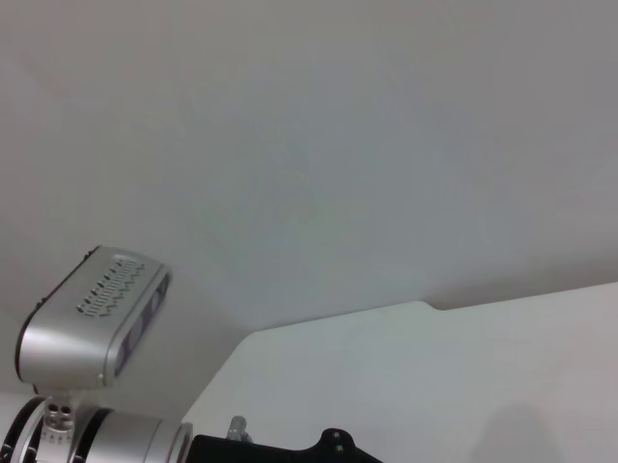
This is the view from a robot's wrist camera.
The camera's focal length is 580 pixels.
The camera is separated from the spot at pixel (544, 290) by 0.567 m.
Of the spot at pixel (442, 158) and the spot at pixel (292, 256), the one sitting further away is the spot at pixel (292, 256).
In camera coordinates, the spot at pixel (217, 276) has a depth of 0.793 m.
